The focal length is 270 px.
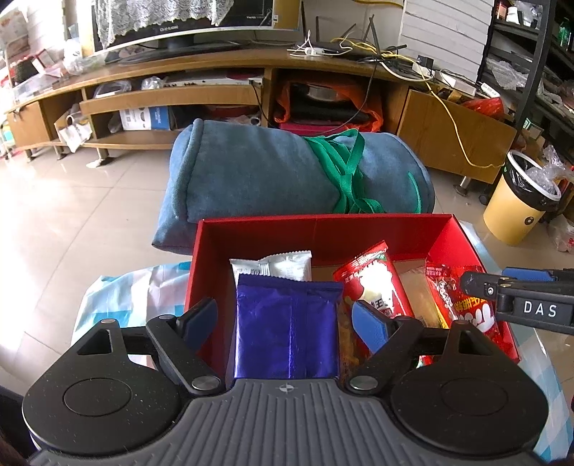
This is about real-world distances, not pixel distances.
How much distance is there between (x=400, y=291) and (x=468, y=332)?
12.9cm

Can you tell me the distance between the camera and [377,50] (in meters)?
0.692

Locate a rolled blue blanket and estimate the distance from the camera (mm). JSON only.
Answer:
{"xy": [287, 172], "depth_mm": 303}

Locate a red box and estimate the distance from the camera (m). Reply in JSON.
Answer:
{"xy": [323, 229], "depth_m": 0.269}

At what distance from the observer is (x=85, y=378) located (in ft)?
0.164

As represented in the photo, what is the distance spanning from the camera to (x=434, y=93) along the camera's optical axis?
1.997 feet

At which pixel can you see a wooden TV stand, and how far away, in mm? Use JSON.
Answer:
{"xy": [233, 93], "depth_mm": 649}

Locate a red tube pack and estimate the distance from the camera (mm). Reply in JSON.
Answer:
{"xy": [373, 280], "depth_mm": 222}

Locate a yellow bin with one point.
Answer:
[519, 204]

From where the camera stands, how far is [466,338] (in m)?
0.076

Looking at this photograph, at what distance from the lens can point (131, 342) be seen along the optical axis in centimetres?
8.4

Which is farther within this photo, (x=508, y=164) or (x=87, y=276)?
(x=508, y=164)

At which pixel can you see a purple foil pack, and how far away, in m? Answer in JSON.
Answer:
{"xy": [287, 323], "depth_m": 0.178}

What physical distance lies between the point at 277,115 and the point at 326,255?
614 millimetres

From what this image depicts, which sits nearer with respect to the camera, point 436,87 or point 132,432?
point 132,432

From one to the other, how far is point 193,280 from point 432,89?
0.798m

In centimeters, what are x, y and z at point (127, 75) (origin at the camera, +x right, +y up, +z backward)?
(-50.0, 52.2, -61.4)

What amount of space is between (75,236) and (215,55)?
71.7 centimetres

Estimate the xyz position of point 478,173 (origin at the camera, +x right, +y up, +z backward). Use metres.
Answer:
(0.662, 0.235, -0.731)

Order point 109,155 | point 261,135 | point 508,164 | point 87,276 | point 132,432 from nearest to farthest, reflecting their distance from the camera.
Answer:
point 132,432 < point 261,135 < point 87,276 < point 508,164 < point 109,155

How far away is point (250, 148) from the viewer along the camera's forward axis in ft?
1.010

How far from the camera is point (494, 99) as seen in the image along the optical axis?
1.721 ft

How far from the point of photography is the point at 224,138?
1.003 feet
